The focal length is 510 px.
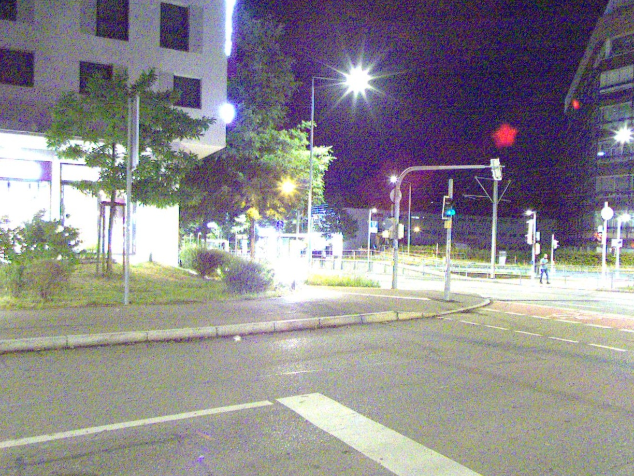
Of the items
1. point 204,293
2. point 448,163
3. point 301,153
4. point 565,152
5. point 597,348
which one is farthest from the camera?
point 565,152

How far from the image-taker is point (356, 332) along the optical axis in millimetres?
8353

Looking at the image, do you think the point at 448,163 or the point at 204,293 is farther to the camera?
the point at 448,163

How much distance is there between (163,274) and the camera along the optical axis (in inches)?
602

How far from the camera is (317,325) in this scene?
8.97 m

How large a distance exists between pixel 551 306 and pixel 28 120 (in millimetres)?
18501

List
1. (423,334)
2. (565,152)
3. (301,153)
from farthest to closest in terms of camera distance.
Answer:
(565,152) > (301,153) > (423,334)

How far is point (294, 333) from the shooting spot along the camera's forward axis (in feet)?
26.7

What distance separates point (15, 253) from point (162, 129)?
5.20 meters

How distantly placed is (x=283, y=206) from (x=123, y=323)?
25.6 metres

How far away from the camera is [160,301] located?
9.59 metres

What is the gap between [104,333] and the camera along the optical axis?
271 inches

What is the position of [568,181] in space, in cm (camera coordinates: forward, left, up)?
(7599, -3597, 771)

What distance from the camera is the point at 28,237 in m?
10.5

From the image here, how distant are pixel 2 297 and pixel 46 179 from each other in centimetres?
1182

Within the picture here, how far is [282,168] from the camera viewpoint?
101 ft

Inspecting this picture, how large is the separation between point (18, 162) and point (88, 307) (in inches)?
505

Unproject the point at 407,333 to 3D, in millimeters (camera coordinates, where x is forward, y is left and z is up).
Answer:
(8625, -1500, -1532)

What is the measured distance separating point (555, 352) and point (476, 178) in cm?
3295

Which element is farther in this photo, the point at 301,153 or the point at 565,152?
the point at 565,152

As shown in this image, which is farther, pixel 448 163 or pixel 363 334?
pixel 448 163

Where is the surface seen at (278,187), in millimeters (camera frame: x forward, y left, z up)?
(31672, 2448, 2985)

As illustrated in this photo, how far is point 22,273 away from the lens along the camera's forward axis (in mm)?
9000
